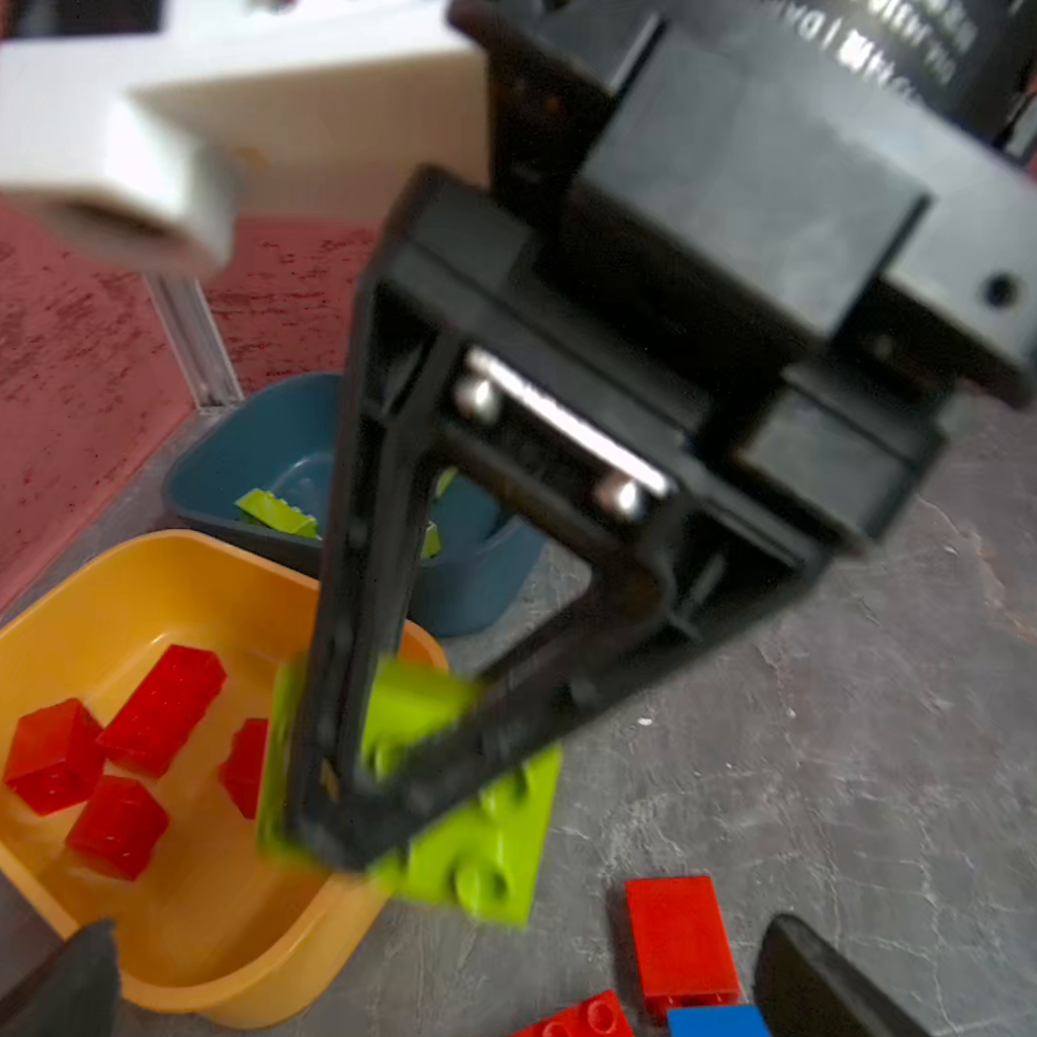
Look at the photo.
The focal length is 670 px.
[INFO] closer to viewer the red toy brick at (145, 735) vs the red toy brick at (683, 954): the red toy brick at (683, 954)
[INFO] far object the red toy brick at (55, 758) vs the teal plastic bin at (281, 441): the teal plastic bin
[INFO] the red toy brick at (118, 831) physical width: 35 millimetres
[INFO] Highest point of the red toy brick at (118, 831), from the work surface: 34 millimetres
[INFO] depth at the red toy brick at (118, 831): 294 millimetres
